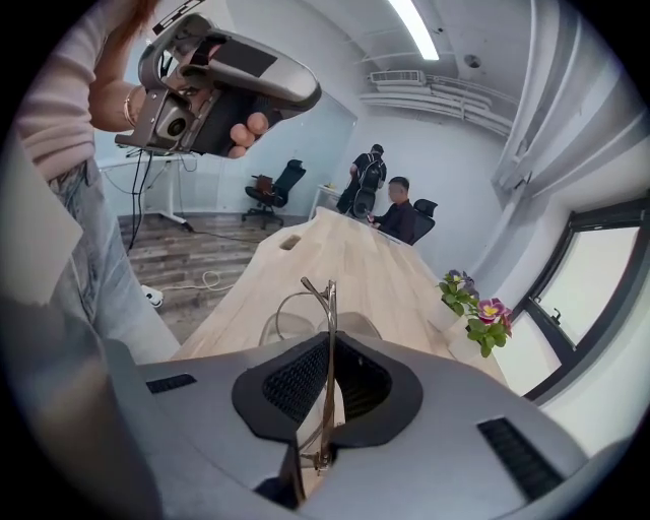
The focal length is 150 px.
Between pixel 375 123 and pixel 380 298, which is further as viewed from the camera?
pixel 375 123

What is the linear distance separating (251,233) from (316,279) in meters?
1.83

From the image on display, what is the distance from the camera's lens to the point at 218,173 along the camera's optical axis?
167.7 centimetres

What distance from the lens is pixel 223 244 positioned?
4.674 ft

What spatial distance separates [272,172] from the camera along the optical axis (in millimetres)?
2215

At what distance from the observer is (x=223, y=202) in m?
1.94

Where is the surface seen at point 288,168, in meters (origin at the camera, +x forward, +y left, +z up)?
(2.160, 0.656, 1.409)

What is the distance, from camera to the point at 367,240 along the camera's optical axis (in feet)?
2.41

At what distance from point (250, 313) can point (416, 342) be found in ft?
1.02

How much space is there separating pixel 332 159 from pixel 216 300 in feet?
10.09

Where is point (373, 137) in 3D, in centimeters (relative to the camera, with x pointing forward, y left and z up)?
(256.5, -84.9, 242.1)

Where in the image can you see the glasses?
(327, 301)

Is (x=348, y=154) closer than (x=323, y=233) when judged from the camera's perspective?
No

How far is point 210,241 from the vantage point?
4.483 feet

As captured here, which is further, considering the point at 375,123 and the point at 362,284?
the point at 375,123

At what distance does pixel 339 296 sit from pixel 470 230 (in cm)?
254.3

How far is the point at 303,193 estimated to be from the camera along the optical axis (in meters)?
2.84

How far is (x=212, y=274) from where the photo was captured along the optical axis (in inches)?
41.38
